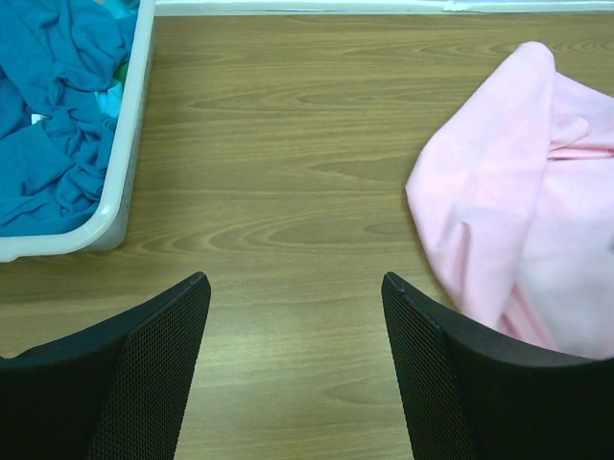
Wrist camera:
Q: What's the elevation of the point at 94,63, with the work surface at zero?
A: 62 mm
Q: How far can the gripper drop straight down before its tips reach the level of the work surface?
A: 197 mm
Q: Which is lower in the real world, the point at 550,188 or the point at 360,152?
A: the point at 360,152
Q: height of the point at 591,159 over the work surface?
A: 22 mm
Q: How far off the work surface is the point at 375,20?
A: 0 mm
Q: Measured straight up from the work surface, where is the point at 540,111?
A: 27 mm
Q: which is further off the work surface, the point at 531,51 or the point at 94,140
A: the point at 94,140
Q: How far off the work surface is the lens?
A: 343 mm
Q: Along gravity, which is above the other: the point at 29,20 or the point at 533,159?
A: the point at 29,20
